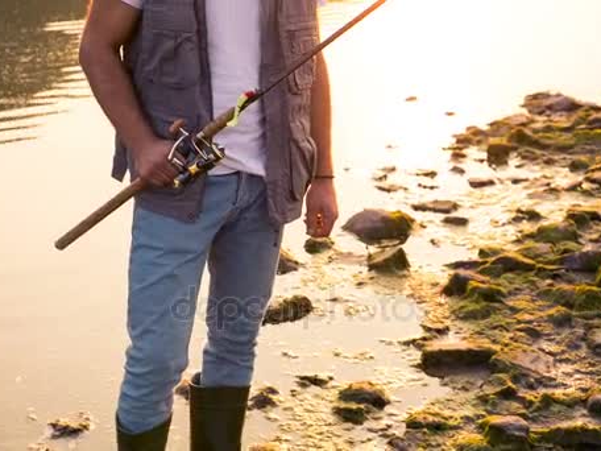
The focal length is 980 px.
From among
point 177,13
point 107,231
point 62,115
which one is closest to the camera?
point 177,13

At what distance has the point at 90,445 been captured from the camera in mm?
5520

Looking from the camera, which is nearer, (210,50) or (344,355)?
(210,50)

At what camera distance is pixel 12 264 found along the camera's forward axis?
28.4 feet

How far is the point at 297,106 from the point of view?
3883 millimetres

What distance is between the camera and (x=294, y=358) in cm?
660

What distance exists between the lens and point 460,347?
21.1ft

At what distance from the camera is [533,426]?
5.56 m

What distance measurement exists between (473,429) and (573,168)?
6.23 meters

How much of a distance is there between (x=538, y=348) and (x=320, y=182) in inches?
115

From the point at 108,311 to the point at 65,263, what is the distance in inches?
50.8

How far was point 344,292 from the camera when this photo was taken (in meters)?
7.70

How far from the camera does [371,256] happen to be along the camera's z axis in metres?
8.37

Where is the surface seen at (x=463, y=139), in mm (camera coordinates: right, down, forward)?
(2152, -1141, 12984)

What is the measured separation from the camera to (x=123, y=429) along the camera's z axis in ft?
12.8

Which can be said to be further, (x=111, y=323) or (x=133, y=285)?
(x=111, y=323)

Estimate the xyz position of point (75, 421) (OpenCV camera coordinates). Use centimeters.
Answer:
(-132, 115, 577)

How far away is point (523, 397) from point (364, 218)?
3486mm

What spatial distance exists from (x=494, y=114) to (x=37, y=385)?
10055 mm

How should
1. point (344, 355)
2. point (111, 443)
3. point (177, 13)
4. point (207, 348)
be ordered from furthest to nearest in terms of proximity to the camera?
point (344, 355), point (111, 443), point (207, 348), point (177, 13)

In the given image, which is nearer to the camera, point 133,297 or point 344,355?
point 133,297

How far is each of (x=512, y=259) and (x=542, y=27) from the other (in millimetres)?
17874

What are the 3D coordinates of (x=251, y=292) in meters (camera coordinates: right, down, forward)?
(-0.20, 0.27, 4.01)
